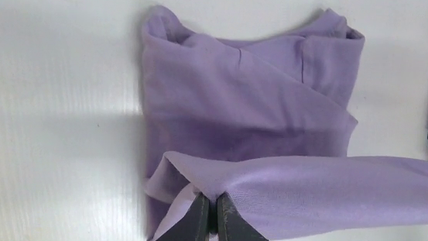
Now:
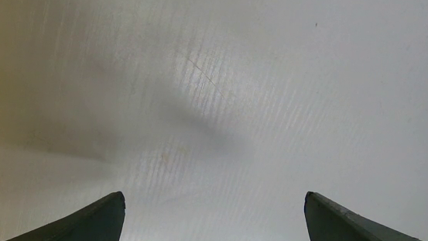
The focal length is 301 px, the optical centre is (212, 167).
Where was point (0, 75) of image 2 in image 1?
out of view
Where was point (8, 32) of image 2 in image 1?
out of view
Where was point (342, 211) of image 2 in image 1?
on the gripper
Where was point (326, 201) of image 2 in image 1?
on the gripper
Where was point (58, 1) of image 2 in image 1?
out of view
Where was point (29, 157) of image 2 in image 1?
out of view
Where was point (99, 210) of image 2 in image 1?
on the gripper
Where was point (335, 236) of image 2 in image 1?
on the gripper
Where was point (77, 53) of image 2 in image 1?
out of view
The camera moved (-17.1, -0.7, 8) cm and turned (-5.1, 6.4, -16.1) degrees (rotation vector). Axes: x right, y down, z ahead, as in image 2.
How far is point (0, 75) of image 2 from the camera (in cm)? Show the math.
Match in image 1: out of view, so can't triangulate
Estimated depth: about 12.5 cm
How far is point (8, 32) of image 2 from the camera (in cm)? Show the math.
Match in image 1: out of view, so can't triangulate
Estimated depth: about 12.0 cm
